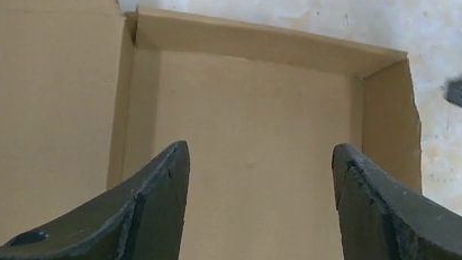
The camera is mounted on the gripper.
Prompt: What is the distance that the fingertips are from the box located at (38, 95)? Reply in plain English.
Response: Measured from the fingertips, the box is 146mm away.

